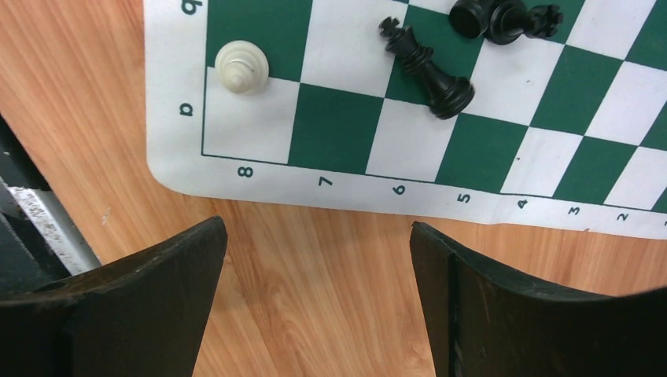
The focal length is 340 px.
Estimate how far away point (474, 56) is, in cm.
14.5
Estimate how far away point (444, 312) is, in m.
0.10
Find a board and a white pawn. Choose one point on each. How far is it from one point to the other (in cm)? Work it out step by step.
Board: pixel (547, 159), depth ≈ 17.5 cm
White pawn: pixel (241, 63), depth ≈ 12.0 cm
Offset in the image plane ≈ 14.8 cm
Depth offset = 17.5 − 12.0 = 5.5 cm
Straight-line distance = √(offset in the image plane² + depth offset²) = √(14.8² + 5.5²) = 15.8 cm
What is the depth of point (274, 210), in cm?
16.4
